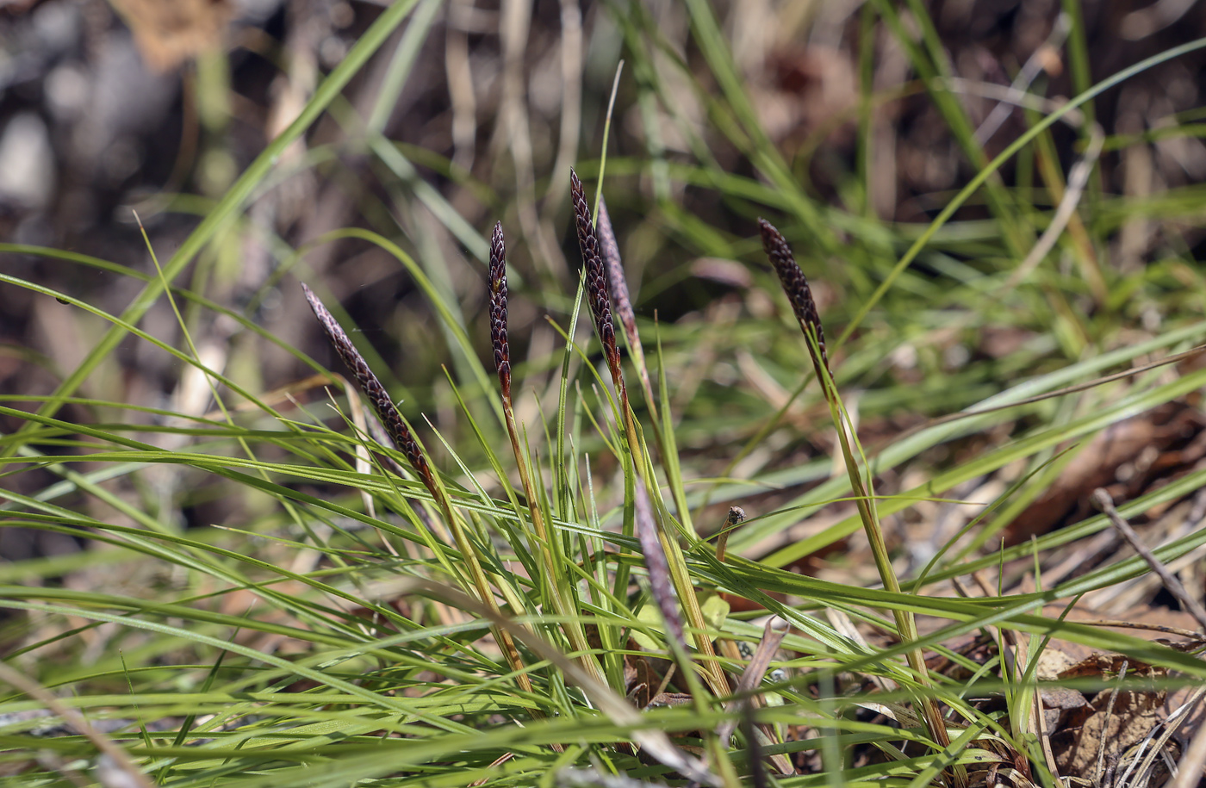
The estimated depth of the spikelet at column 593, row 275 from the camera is 7.2 cm.
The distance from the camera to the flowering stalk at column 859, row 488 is 7.9 cm.
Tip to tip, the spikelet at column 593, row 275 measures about 1.9 cm.
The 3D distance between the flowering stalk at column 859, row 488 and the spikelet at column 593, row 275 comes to 3.3 cm.
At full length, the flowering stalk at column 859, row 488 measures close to 5.1 cm.
